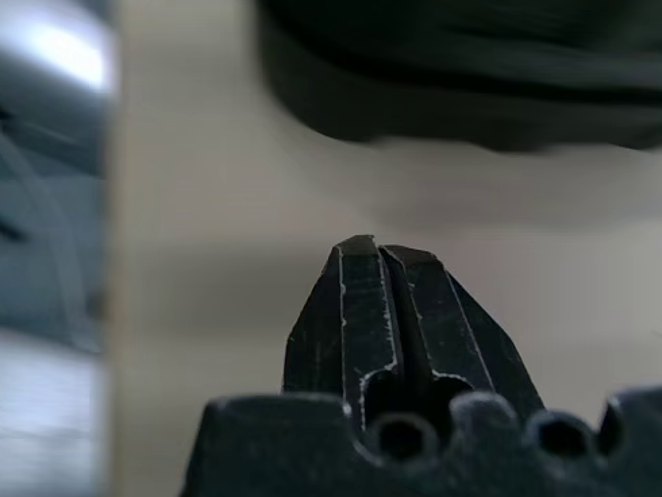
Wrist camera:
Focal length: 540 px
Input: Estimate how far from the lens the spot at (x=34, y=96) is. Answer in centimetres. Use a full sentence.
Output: The camera sees the spot at (x=34, y=96) at a depth of 33.8 centimetres.
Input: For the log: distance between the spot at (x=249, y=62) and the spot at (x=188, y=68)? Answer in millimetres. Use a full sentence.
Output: The 3D distance between the spot at (x=249, y=62) and the spot at (x=188, y=68) comes to 18 millimetres.
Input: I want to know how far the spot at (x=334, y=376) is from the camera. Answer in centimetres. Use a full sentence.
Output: The spot at (x=334, y=376) has a depth from the camera of 6.3 centimetres.
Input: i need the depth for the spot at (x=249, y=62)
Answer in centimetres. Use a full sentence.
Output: The range from the camera to the spot at (x=249, y=62) is 15.7 centimetres.
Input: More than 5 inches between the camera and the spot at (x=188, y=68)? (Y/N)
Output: Y.
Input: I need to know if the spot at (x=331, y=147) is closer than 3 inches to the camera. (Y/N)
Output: N.
